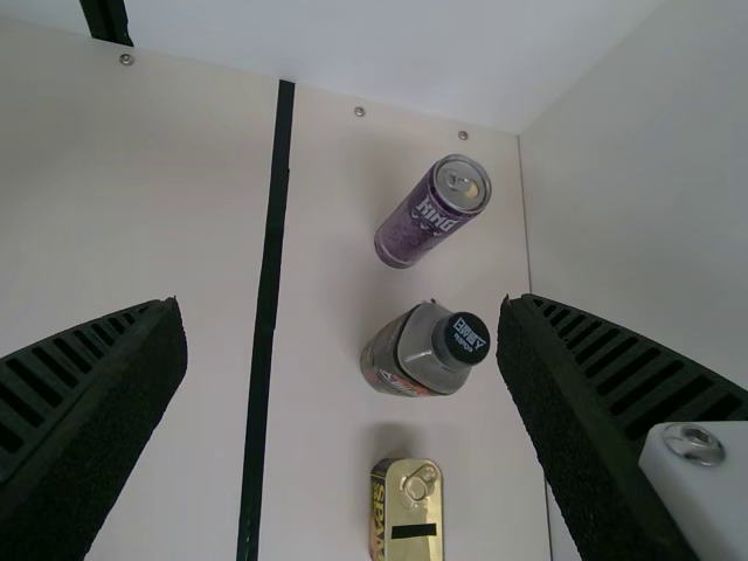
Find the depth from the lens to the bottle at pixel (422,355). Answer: 35.0 centimetres.
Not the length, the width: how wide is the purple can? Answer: 5.0 centimetres or so.
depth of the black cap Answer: Maybe 32.9 centimetres.
